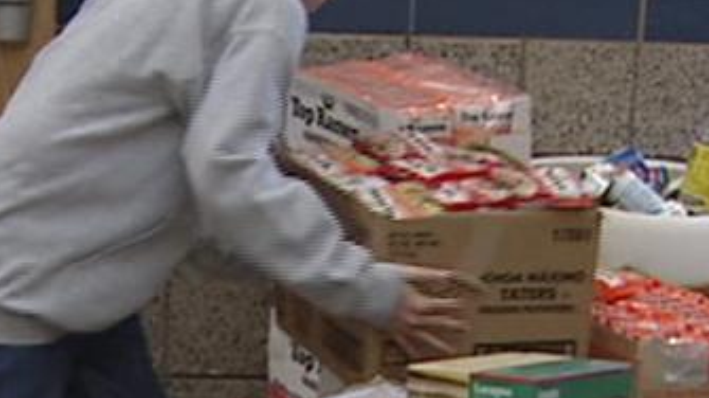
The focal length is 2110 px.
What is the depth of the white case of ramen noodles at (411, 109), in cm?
299.2
